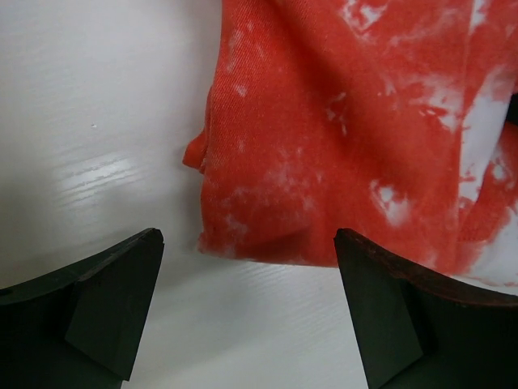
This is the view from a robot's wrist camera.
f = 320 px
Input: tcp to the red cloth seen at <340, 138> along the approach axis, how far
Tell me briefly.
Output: 4.8 cm from the fingertips.
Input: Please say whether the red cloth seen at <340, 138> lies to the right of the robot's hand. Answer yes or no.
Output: yes
